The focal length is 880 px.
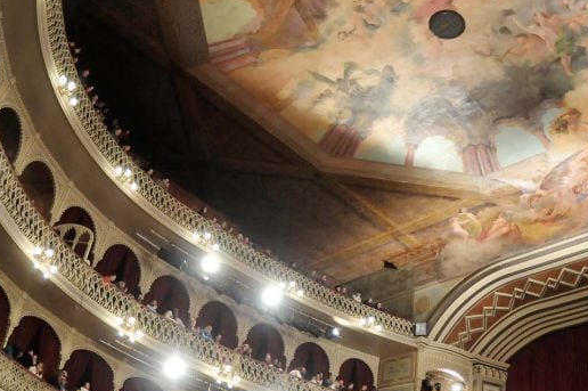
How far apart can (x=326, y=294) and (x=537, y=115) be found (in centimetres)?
702

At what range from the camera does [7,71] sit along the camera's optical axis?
49.6 ft

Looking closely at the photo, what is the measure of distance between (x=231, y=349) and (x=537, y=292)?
8.22m

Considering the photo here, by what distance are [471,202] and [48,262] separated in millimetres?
10206

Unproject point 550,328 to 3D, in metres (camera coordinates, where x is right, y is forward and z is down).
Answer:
(7.04, 23.27, 3.65)

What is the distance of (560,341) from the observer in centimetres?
2301

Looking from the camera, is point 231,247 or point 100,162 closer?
point 100,162

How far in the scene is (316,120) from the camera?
20.2m

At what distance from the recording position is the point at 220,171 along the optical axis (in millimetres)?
21669

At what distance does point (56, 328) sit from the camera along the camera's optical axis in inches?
702

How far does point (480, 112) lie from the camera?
19.4 meters

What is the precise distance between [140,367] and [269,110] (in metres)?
6.37

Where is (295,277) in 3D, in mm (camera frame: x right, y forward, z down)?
(59, 21750, 2035)

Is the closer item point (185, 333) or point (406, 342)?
point (185, 333)

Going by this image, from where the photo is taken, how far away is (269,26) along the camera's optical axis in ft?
59.9

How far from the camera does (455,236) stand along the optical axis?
73.2ft

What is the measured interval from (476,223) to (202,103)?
739 centimetres

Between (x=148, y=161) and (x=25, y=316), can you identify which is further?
(x=148, y=161)

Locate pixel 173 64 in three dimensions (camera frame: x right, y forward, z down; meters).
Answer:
(-2.48, 19.16, -2.74)

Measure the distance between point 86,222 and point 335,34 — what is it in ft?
21.1

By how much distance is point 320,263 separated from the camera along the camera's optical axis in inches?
948
